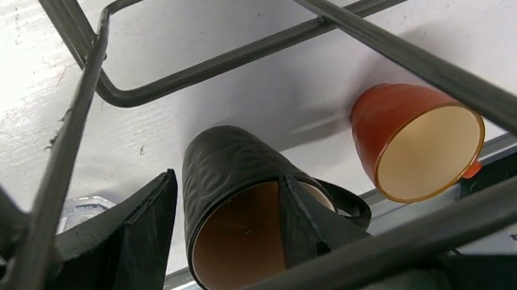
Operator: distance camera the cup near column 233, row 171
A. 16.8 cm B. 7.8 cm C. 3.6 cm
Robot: A.
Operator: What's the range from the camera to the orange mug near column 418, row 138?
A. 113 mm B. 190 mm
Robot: B.
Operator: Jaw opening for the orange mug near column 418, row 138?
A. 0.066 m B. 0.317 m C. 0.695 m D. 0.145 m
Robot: A.
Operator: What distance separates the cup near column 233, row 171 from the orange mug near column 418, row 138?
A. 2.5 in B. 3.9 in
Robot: B.
